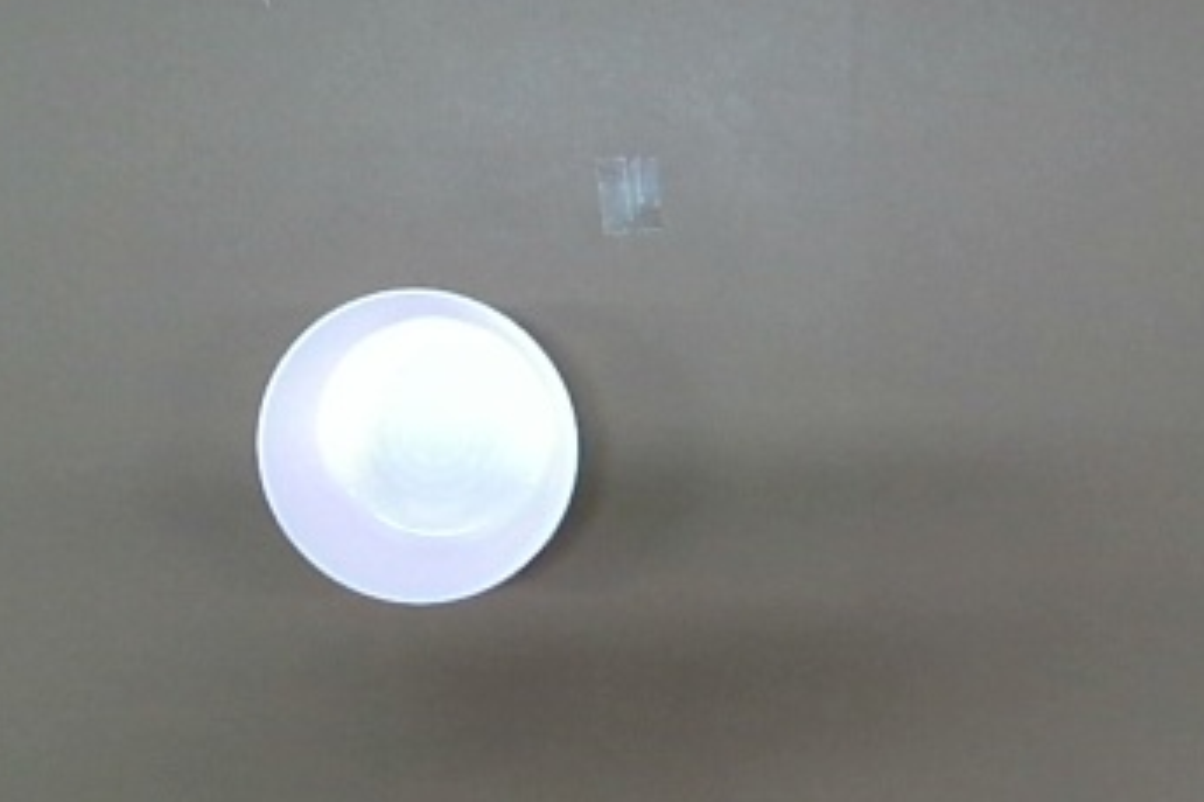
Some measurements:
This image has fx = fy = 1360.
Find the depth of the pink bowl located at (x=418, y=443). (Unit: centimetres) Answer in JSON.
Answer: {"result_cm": 55.2}
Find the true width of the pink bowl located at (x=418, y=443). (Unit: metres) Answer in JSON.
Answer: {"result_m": 0.123}
